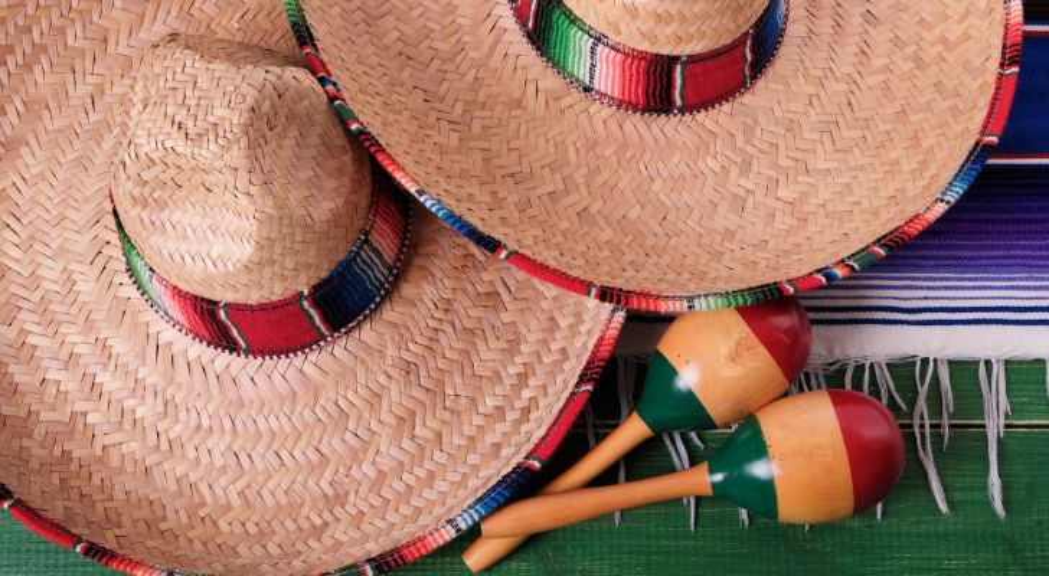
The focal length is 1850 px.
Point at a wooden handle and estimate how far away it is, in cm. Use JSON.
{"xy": [591, 504], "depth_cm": 127.6}
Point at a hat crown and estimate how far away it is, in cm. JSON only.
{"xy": [237, 173], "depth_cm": 111.6}
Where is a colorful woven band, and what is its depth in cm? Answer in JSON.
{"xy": [293, 308], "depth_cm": 119.0}
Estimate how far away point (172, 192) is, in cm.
112.4
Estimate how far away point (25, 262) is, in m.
1.236
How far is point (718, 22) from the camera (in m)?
1.167
